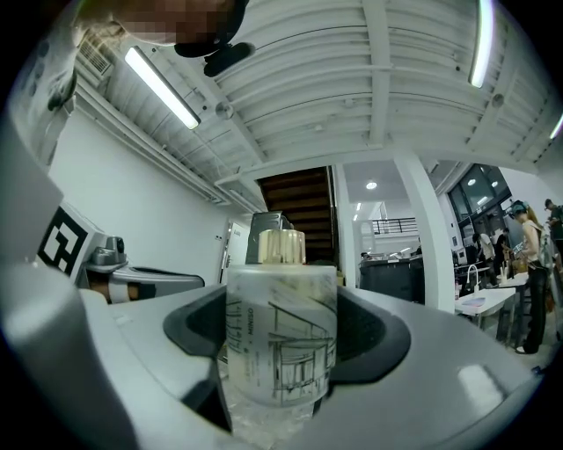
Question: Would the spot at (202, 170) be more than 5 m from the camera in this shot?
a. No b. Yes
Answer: a. No

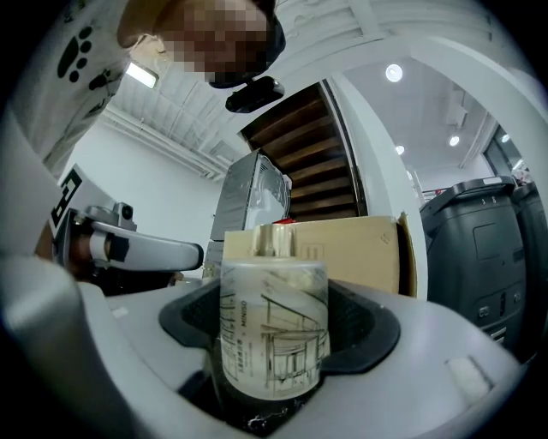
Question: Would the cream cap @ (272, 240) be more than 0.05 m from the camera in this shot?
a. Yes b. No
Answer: a. Yes

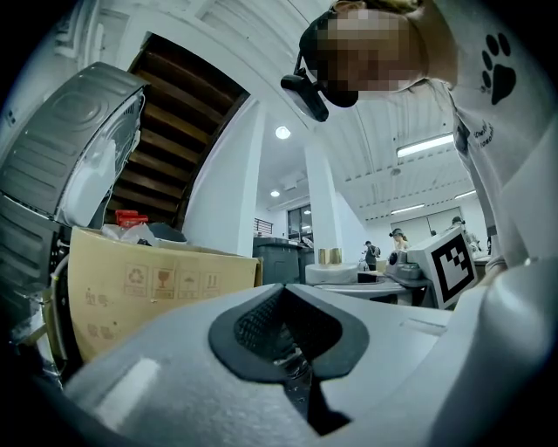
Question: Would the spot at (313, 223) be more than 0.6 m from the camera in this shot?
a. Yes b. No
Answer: a. Yes

